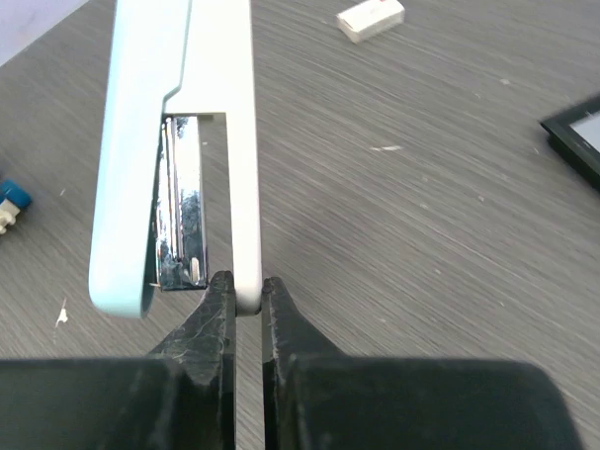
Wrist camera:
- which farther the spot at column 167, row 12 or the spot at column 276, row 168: the spot at column 276, row 168
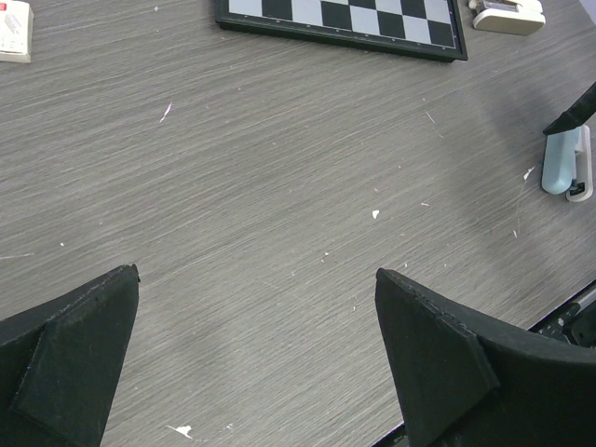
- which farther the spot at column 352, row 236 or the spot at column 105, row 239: the spot at column 352, row 236
